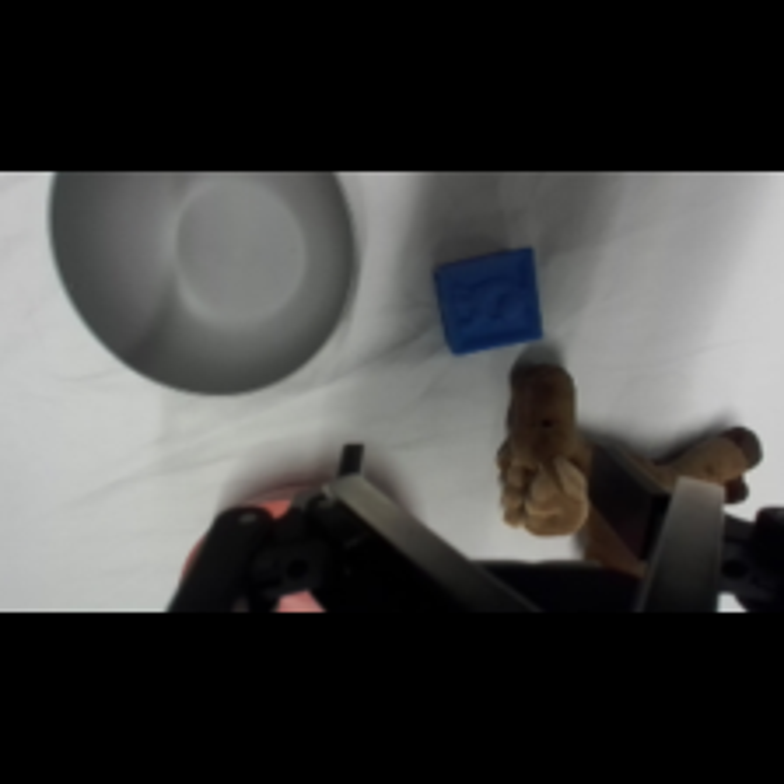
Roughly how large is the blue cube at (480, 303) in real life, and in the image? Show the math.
Real size ≈ 5.9 cm
Edge pixels: (441, 312), (537, 292)
Size in the image = √((537 − 441)² + (312 − 292)²) = 98 px
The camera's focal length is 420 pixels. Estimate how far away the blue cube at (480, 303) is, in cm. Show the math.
Depth = focal length × real size ÷ size in the image = 420 × 5.9 ÷ 98 = 25.3 cm
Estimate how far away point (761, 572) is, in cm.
9.7
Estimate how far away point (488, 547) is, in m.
0.36
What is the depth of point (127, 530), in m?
0.36
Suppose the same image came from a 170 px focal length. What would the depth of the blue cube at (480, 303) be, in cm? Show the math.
Depth = focal length × real size ÷ size in the image = 170 × 5.9 ÷ 98 = 10.2 cm
